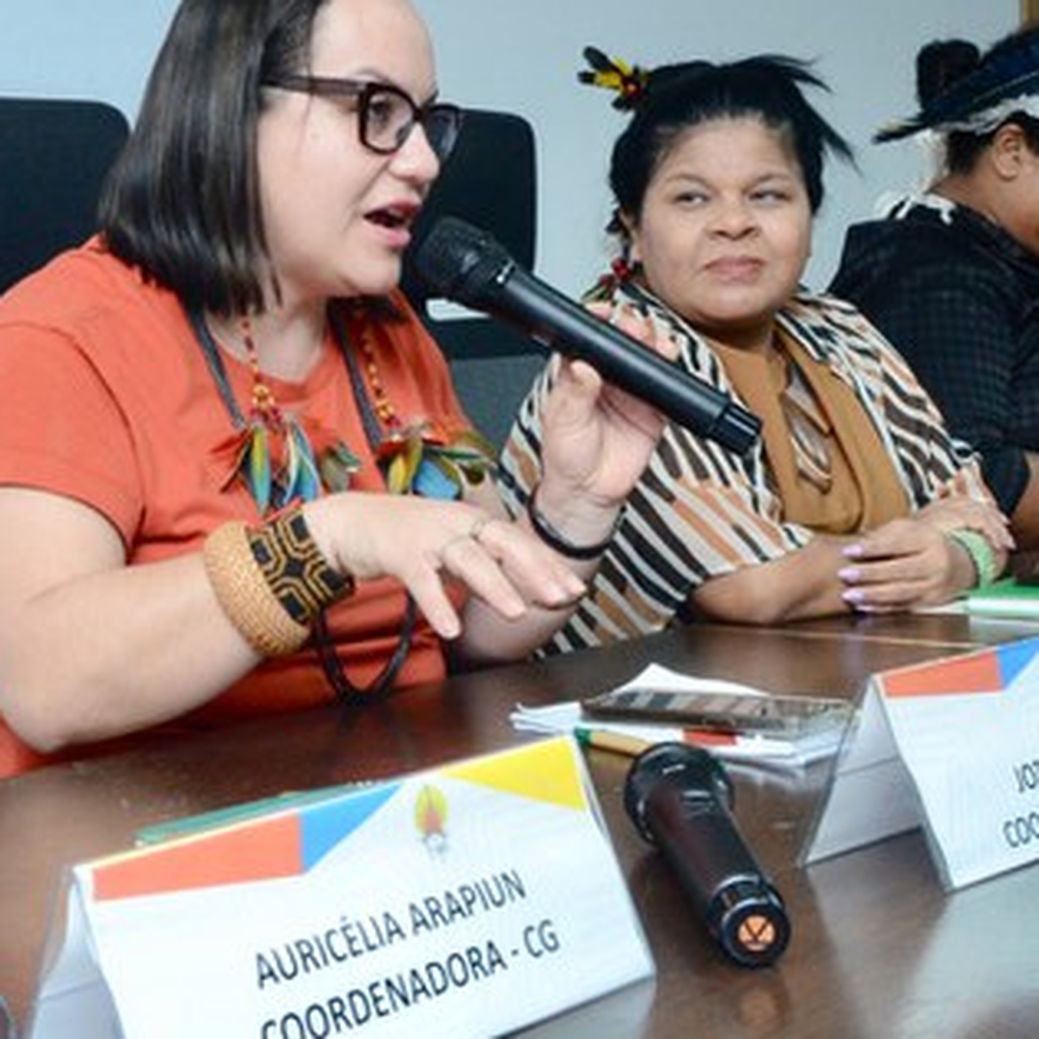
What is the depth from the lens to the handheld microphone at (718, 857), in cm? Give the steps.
Opposite edges: (653, 744), (764, 968)
True size across the view ~ 10.9 cm
Apparent size = sqrt((764 - 653)**2 + (968 - 744)**2) = 250 px
Focal length ~ 2270 px
Depth = focal length * true size / apparent size = 2270 * 10.9 / 250 = 99.0 cm
